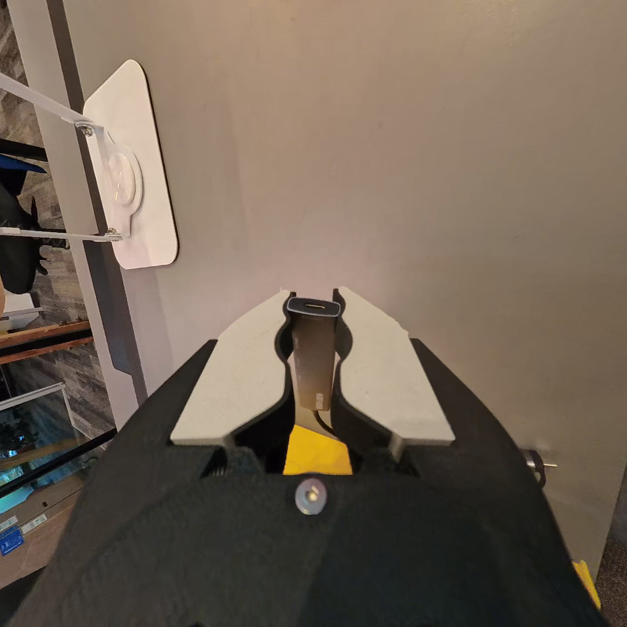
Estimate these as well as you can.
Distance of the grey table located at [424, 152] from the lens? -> 17.3 centimetres
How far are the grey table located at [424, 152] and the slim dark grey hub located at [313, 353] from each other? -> 15.3 centimetres
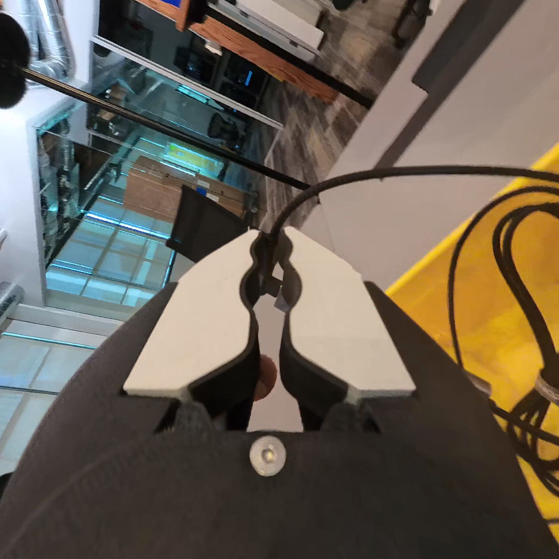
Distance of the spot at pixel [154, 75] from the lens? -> 397.2 centimetres
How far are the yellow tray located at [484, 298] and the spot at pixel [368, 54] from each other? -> 260.1 centimetres
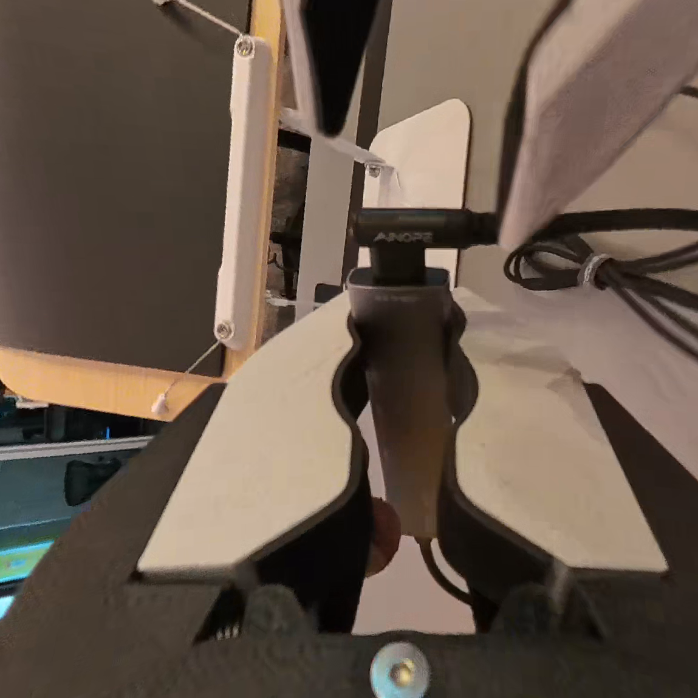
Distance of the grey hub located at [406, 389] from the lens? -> 11.3 centimetres
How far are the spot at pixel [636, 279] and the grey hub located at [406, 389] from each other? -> 21.6 centimetres
